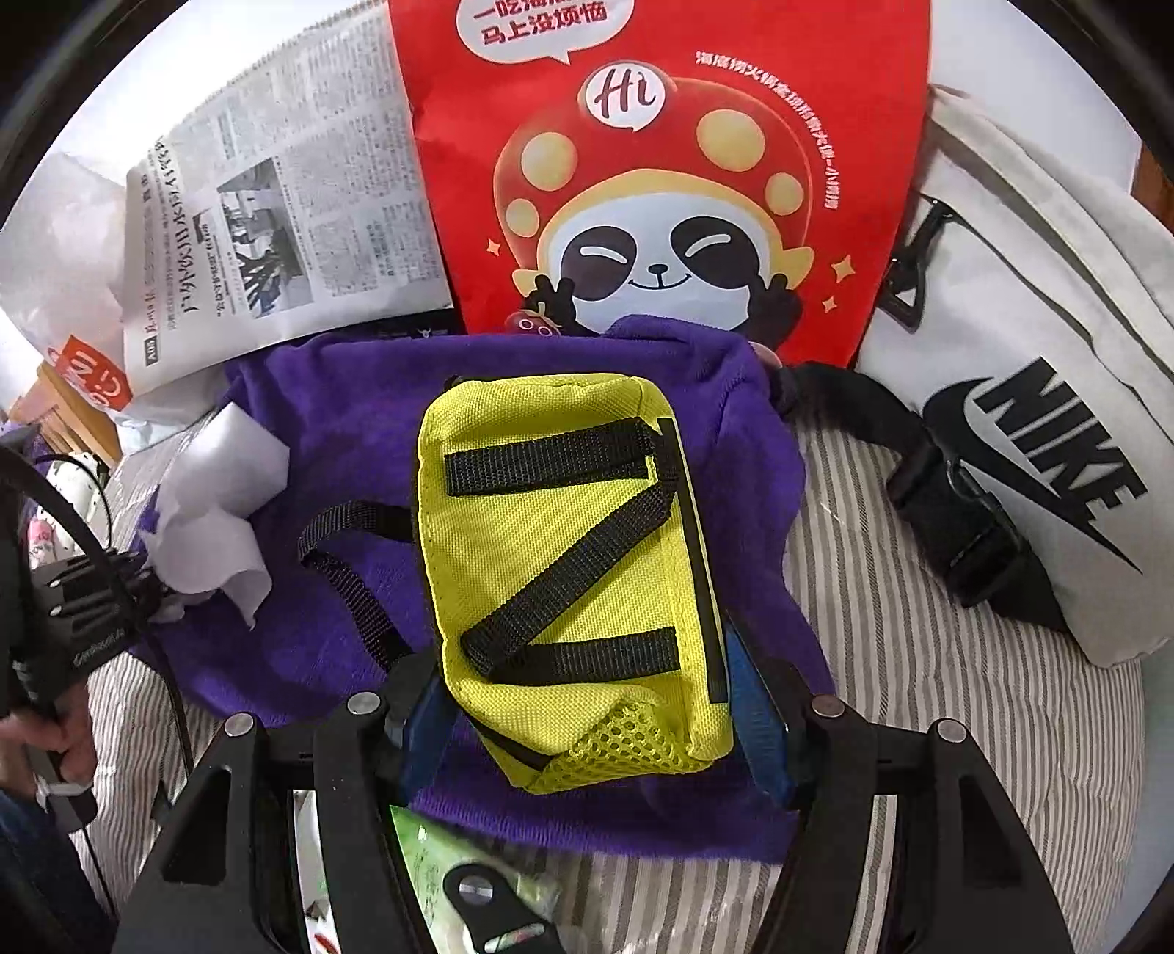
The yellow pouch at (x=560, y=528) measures 0.064 meters across.
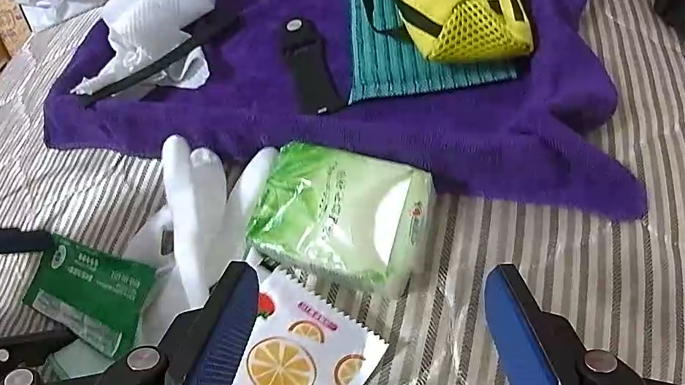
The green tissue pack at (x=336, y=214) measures 0.055 meters across.
